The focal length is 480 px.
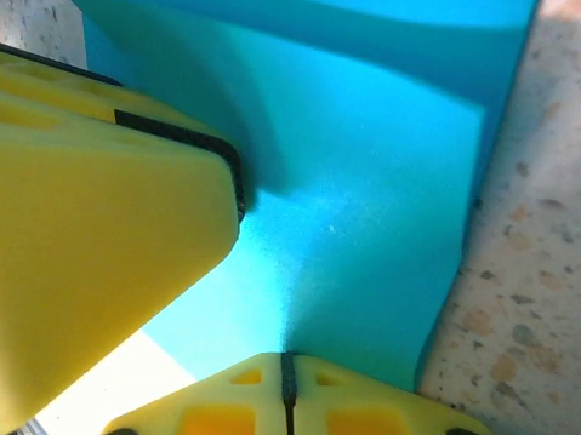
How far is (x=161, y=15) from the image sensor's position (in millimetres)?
86

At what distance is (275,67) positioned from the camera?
7.1 centimetres

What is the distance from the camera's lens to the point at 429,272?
0.065m

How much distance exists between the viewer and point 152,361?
0.142 m

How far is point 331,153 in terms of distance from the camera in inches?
2.74

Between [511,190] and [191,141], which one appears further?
[191,141]

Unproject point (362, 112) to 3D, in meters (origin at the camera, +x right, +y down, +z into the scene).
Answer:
(0.010, -0.014, 0.064)

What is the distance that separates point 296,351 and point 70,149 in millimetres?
58

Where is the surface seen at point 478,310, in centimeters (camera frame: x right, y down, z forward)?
(2.5, 1.2, 6.3)

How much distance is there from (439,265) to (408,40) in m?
0.029

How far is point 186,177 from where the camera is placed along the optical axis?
6.2cm

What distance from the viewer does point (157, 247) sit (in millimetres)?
61

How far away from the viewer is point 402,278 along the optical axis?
69mm

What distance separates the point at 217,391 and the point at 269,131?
42 mm

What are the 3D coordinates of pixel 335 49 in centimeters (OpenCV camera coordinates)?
(0.6, -2.3, 6.4)

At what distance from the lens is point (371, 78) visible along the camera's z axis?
0.201 ft

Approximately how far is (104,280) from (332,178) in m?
0.035

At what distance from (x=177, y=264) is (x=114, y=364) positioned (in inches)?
4.72

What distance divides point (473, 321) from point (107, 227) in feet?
0.159

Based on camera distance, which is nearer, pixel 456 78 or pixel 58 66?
pixel 456 78

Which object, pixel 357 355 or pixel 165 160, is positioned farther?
pixel 357 355
